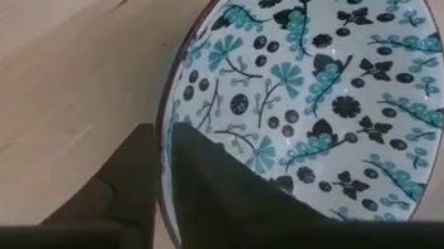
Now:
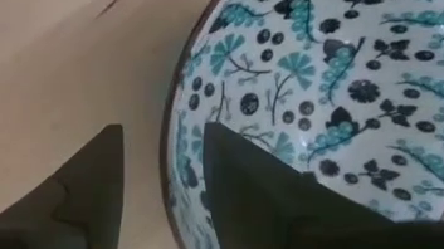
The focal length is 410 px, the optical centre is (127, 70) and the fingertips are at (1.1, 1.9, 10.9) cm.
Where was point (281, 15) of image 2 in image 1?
[278, 25]
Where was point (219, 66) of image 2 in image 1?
[216, 63]
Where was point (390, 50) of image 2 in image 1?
[374, 70]
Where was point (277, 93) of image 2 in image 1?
[266, 98]
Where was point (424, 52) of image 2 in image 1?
[404, 74]
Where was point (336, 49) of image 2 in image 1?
[325, 64]
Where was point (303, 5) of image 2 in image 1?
[300, 18]
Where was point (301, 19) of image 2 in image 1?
[296, 31]
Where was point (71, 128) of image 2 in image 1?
[81, 110]
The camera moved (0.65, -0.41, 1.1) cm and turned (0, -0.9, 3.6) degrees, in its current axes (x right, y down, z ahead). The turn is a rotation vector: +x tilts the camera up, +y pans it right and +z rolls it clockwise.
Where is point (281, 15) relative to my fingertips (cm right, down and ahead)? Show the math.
In image 1: (278, 25)
Lens distortion: small
Without the rotation = (278, 25) rotated by (0, 0.9, -3.6) degrees = (282, 15)
Parallax in x = 282 − 281 = 1 px, too small to triangulate
Depth by eye ≈ 14.2 cm
Right of the camera = (x − centre x) × depth / focal length = (281 − 127) × 14.2 / 410 = 5.3 cm
Down from the camera = (y − centre y) × depth / focal length = (15 − 70) × 14.2 / 410 = -1.9 cm
From the fingertips = (right, down, depth) − fingertips = (5.3, -1.9, 14.2) − (1.1, 1.9, 10.9) = (4.2, -3.8, 3.3) cm
Between the fingers? no
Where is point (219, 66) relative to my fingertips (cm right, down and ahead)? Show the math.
In image 1: (216, 63)
Lens distortion: small
Without the rotation = (216, 63) rotated by (0, 0.9, -3.6) degrees = (222, 57)
Parallax in y = 57 − 66 = -9 px, too small to triangulate
Depth by eye ≈ 14.1 cm
Right of the camera = (x − centre x) × depth / focal length = (219 − 127) × 14.1 / 410 = 3.2 cm
Down from the camera = (y − centre y) × depth / focal length = (66 − 70) × 14.1 / 410 = -0.1 cm
From the fingertips = (right, down, depth) − fingertips = (3.2, -0.1, 14.1) − (1.1, 1.9, 10.9) = (2.1, -2.0, 3.2) cm
Between the fingers? no
